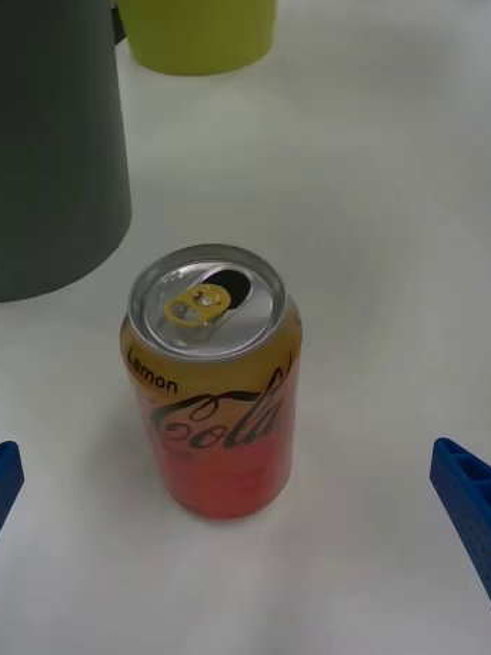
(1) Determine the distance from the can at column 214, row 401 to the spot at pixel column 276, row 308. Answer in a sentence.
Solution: Taking depth into account, the can at column 214, row 401 and the spot at pixel column 276, row 308 are 37 millimeters apart.
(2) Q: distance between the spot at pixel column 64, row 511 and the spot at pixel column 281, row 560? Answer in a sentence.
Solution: The Euclidean distance from the spot at pixel column 64, row 511 to the spot at pixel column 281, row 560 measures 107 millimeters.
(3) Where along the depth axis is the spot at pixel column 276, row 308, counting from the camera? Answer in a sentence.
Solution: Looking through the camera, the spot at pixel column 276, row 308 is about 190 millimeters away.
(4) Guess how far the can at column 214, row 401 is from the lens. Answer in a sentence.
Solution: From the lens, the can at column 214, row 401 is about 185 millimeters away.
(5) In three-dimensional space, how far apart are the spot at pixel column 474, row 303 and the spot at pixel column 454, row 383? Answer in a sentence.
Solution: The estimated distance from the spot at pixel column 454, row 383 to the spot at pixel column 474, row 303 is 66 millimeters.
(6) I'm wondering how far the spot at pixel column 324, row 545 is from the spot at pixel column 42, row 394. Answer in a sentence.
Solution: The distance separating the spot at pixel column 42, row 394 and the spot at pixel column 324, row 545 is roughly 173 millimeters.
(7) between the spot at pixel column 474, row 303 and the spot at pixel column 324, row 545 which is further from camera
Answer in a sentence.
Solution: As for the spot at pixel column 474, row 303 and the spot at pixel column 324, row 545, the farther away is the spot at pixel column 474, row 303.
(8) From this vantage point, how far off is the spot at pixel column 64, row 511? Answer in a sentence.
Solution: In this image, the depth of the spot at pixel column 64, row 511 is roughly 276 millimeters.
